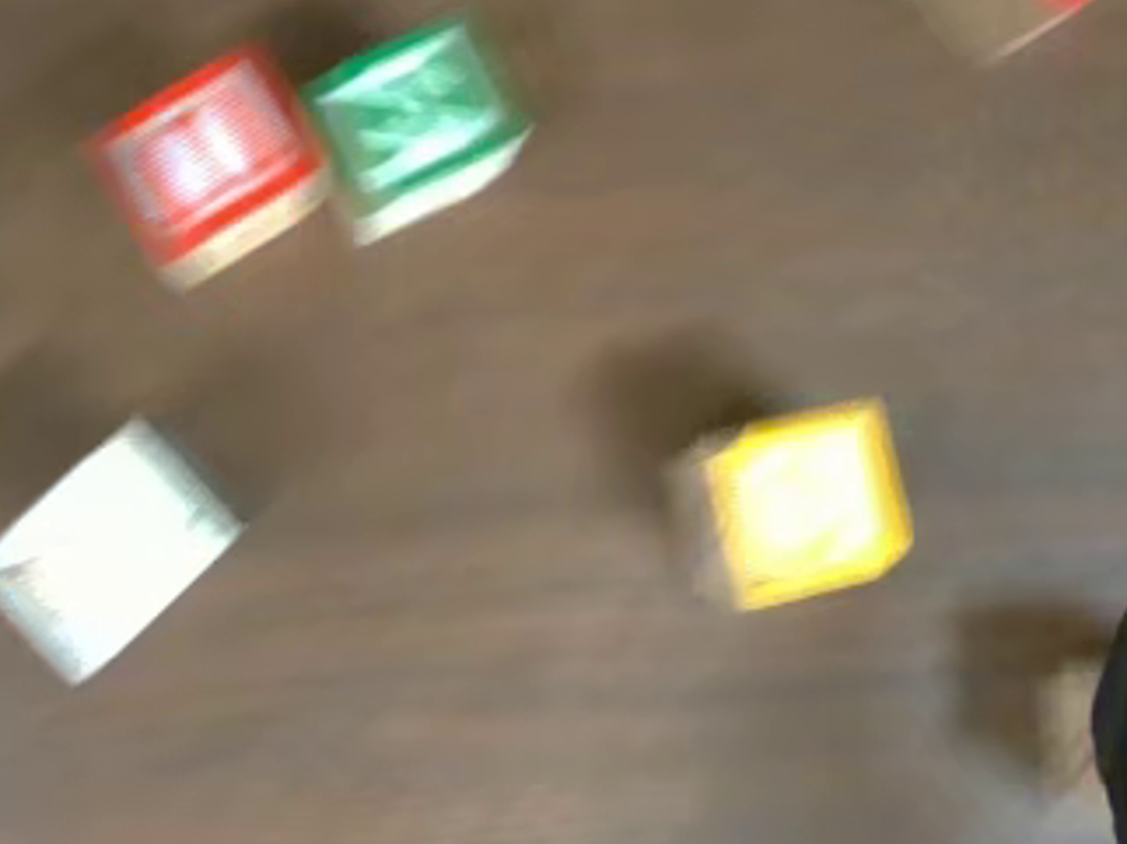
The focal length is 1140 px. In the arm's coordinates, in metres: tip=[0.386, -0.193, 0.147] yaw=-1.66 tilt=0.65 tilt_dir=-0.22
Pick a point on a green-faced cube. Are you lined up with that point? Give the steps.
Green-faced cube: at (421, 124)
Going straight down, the gripper lands at: (391, 582)
Offset right in the picture ≈ 0.003 m
Offset up in the picture ≈ 0.092 m
Picture right, in the arm's axes = (cos(yaw), sin(yaw)) = (cos(-1.66), sin(-1.66)) = (-0.089, -0.996)
Picture up, in the arm's axes = (-sin(yaw), cos(yaw)) = (0.996, -0.089)
Move = offset right * picture right + offset up * picture up = 0.003 * (-0.089, -0.996) + 0.092 * (0.996, -0.089) = (0.091, -0.011) m
Goal = tip + move = (0.386, -0.193) + (0.091, -0.011) = (0.477, -0.204) m
Length of the move = sqrt(0.091^2 + (-0.011)^2) = 0.092 m
Lined up (within 0.02 m)? 0.092 >= 0.02, so no
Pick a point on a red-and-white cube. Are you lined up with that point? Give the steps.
Red-and-white cube: at (211, 166)
Going straight down, the gripper lands at: (391, 582)
Offset right in the picture ≈ -0.038 m
Offset up in the picture ≈ 0.081 m
Picture right, in the arm's axes = (cos(yaw), sin(yaw)) = (cos(-1.66), sin(-1.66)) = (-0.089, -0.996)
Picture up, in the arm's axes = (-sin(yaw), cos(yaw)) = (0.996, -0.089)
Move = offset right * picture right + offset up * picture up = -0.038 * (-0.089, -0.996) + 0.081 * (0.996, -0.089) = (0.084, 0.031) m
Goal = tip + move = (0.386, -0.193) + (0.084, 0.031) = (0.470, -0.162) m
Length of the move = sqrt(0.084^2 + 0.031^2) = 0.090 m
Lined up (within 0.02 m)? 0.090 >= 0.02, so no
